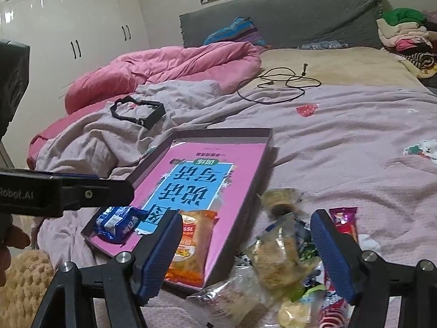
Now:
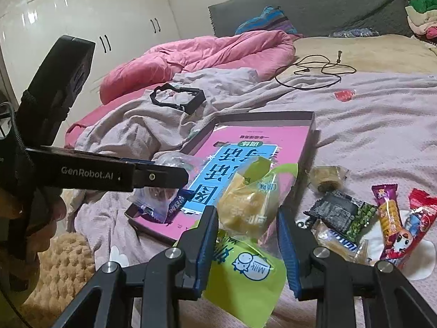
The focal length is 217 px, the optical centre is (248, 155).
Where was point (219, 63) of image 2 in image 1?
[184, 75]
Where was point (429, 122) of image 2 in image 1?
[394, 137]
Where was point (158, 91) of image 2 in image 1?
[119, 104]
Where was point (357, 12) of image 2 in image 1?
[327, 24]
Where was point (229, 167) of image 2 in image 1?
[184, 187]
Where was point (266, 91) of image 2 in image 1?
[227, 105]
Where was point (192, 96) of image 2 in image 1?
[152, 110]
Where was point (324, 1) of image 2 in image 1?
[295, 13]
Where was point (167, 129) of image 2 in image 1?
[125, 145]
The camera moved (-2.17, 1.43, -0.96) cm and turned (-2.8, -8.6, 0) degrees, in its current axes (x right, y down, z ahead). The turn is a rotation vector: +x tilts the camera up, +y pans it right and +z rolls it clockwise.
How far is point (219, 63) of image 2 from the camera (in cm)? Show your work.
Match in image 1: (184, 75)
Lens distortion: too large to triangulate
Depth by eye ≈ 91.5 cm
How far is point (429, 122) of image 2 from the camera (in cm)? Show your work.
Match in image 1: (394, 137)
Lens distortion: too large to triangulate
Depth by eye ≈ 30.4 cm
